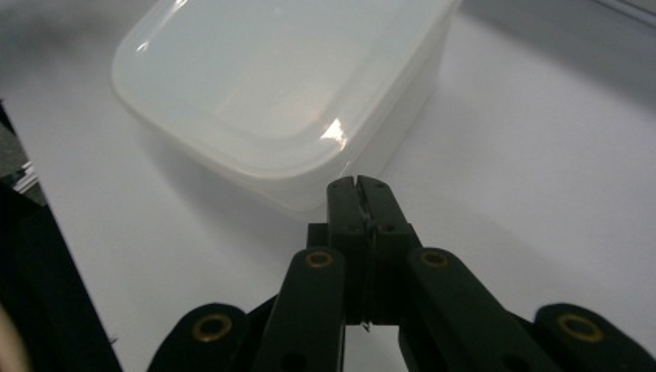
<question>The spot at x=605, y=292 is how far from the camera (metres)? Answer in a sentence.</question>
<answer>The spot at x=605, y=292 lies at roughly 0.130 metres from the camera.</answer>
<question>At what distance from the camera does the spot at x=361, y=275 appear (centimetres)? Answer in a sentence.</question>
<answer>The distance from the camera to the spot at x=361, y=275 is 8.0 centimetres.</answer>
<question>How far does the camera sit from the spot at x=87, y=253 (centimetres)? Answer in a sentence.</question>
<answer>Seen from the camera, the spot at x=87, y=253 lies at a depth of 17.7 centimetres.</answer>
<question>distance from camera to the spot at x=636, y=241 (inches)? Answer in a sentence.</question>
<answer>The spot at x=636, y=241 has a depth from the camera of 5.3 inches.</answer>
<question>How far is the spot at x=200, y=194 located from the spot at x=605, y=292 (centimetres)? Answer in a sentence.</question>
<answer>The real-world distance between the spot at x=200, y=194 and the spot at x=605, y=292 is approximately 18.6 centimetres.</answer>
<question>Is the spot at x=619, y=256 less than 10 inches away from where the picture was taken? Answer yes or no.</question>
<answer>yes</answer>
